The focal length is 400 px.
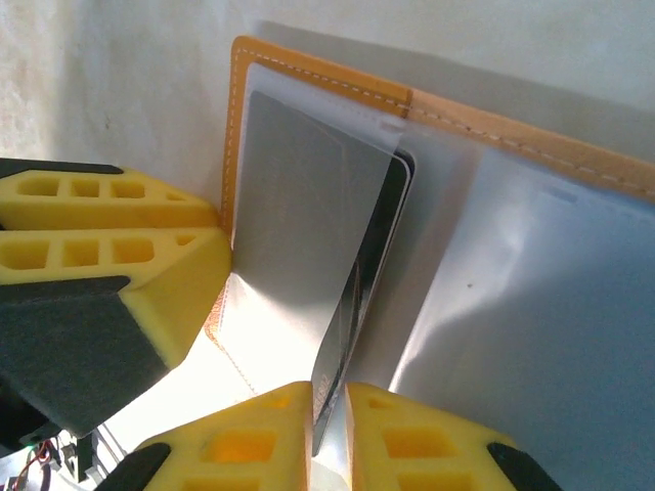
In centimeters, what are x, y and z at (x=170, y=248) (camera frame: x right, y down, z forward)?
(-4.3, 0.0, 10.9)

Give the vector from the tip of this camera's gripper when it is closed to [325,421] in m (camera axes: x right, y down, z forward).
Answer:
(-0.001, 0.012, 0.018)

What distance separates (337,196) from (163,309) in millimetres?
53

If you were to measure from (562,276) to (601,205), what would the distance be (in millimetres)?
13

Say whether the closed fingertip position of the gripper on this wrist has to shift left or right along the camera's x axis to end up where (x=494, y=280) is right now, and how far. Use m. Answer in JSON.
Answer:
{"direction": "right", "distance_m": 0.030}

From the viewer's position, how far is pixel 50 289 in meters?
0.09

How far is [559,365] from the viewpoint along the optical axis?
69mm

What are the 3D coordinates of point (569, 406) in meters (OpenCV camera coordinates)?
(0.042, 0.027, 0.069)

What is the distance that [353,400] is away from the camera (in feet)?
0.26

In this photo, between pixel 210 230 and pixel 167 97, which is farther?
pixel 167 97

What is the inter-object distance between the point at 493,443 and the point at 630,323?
2.8 centimetres

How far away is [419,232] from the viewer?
84 mm

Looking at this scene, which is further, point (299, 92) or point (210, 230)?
point (210, 230)

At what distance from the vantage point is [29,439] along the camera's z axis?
114 millimetres

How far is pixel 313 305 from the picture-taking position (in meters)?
0.11

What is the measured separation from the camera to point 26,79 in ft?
0.76

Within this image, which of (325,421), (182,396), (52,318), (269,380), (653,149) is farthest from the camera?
(182,396)

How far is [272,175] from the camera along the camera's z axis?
0.11 meters

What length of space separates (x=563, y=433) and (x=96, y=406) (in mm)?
113

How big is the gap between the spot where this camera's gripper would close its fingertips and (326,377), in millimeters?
14

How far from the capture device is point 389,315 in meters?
0.09

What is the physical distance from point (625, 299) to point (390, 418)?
0.04m

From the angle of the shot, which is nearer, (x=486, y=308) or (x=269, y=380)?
(x=486, y=308)

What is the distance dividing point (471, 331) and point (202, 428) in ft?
0.17

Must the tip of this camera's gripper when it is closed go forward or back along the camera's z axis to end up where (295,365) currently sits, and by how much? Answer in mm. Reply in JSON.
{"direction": "forward", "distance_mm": 26}

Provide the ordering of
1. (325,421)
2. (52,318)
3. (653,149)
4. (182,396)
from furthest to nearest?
(182,396)
(325,421)
(52,318)
(653,149)

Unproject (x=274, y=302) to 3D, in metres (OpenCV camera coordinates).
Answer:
(-0.016, 0.015, 0.119)
